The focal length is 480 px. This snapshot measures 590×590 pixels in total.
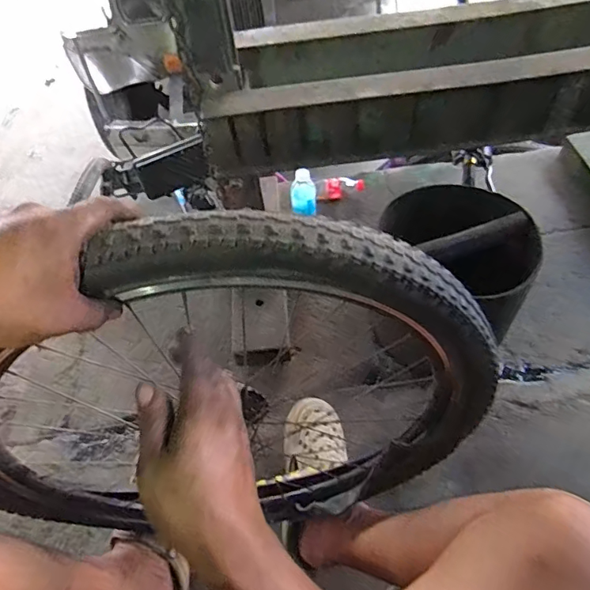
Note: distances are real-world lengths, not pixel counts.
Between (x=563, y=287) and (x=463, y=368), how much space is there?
2.565 ft

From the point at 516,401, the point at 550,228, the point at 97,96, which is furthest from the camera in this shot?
the point at 97,96

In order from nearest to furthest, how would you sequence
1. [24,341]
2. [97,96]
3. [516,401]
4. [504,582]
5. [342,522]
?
1. [24,341]
2. [504,582]
3. [342,522]
4. [516,401]
5. [97,96]

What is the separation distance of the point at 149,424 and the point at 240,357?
754 millimetres

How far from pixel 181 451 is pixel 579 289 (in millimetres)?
1093

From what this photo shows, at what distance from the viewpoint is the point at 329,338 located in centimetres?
110.7

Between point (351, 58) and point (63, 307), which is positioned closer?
point (63, 307)

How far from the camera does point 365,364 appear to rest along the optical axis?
42.81 inches

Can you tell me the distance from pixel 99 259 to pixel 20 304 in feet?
0.19

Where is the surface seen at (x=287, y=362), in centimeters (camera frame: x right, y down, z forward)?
(-1.7, 15.2, 108.5)

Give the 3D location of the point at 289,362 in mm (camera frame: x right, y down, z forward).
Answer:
(-13, 152, 1085)

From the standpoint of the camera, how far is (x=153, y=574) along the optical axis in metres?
0.76

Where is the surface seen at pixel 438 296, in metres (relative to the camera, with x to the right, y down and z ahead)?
(0.123, 0.002, 0.416)

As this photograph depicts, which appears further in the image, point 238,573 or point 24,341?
point 24,341

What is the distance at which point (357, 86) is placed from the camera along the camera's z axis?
77.0cm

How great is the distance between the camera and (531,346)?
1.09 metres

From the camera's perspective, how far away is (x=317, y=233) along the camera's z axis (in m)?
0.37

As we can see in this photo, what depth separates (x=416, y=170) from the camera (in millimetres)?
1404

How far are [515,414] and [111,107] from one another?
225.0 centimetres

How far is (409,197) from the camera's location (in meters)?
1.06

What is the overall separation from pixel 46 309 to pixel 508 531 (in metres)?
0.46

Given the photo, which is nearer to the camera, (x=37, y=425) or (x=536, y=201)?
(x=37, y=425)

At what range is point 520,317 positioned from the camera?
113.2 cm
